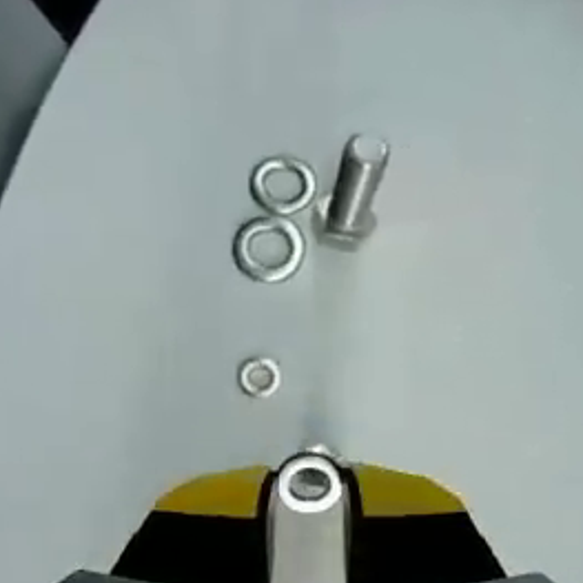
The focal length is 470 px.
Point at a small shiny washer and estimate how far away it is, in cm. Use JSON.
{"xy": [284, 162], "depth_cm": 26.1}
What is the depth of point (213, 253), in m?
0.237
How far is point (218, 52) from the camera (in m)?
0.299
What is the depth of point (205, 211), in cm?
24.7
